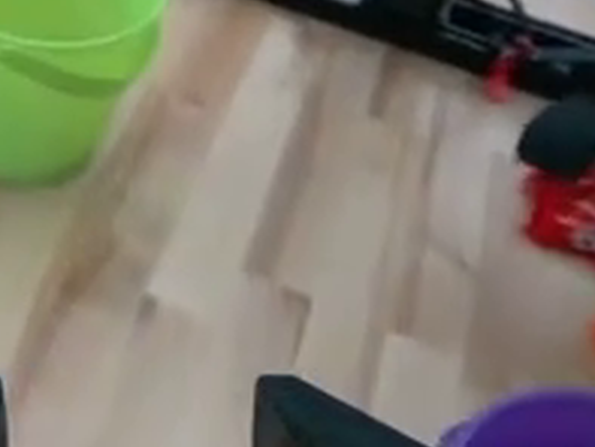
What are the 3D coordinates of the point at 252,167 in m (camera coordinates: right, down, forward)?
(-0.031, -0.035, 0.635)

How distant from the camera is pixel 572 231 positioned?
667 mm

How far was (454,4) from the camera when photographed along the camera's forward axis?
0.804 m

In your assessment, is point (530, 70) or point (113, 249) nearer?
point (113, 249)

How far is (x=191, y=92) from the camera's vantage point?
67.1 centimetres

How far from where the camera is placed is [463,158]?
2.326ft

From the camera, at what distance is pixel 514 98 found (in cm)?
77.7

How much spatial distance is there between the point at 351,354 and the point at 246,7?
32.1cm

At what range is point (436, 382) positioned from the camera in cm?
56.0

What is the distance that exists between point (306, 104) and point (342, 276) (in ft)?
0.510

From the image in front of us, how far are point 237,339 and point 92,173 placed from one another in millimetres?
140

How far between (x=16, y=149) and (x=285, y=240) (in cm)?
17.0

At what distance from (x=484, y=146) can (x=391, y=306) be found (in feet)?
0.599

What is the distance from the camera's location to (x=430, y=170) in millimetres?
690

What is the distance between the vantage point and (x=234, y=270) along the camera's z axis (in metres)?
0.569

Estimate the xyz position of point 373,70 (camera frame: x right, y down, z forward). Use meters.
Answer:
(0.050, -0.111, 0.751)

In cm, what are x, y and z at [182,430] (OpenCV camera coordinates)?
(-5.7, 10.2, 48.3)

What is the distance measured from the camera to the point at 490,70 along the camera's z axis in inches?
30.84

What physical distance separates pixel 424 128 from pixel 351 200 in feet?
0.350
